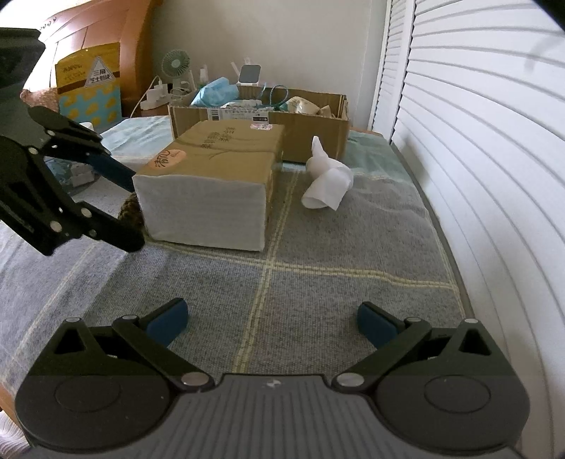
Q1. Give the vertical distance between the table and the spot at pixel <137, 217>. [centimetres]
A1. 2.1

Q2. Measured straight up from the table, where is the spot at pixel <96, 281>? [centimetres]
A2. 0.0

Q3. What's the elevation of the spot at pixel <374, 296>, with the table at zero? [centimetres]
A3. 0.0

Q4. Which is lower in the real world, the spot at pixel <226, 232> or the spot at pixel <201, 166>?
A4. spot at pixel <226, 232>

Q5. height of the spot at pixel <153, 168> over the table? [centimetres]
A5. 5.9

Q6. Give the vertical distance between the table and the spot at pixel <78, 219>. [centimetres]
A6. 6.0

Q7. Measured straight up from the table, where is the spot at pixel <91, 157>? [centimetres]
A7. 6.5

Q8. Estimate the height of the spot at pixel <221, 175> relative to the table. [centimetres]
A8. 5.8

